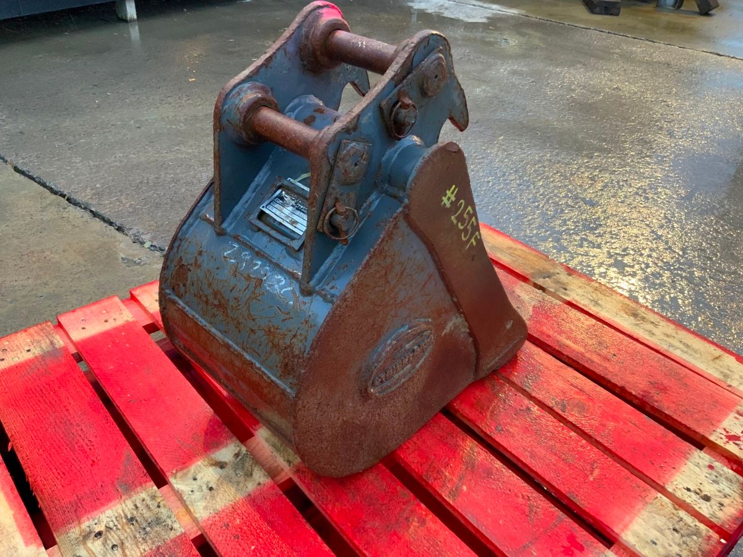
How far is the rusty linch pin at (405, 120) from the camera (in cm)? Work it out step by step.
Edge pixels: (408, 97), (396, 138)
True size ≈ 4.6 cm
Size in pixels = √((408 - 396)² + (138 - 97)²) = 43 px
Focal length ≈ 620 px
Depth = focal length × true size / size in pixels = 620 × 4.6 / 43 = 66.3 cm
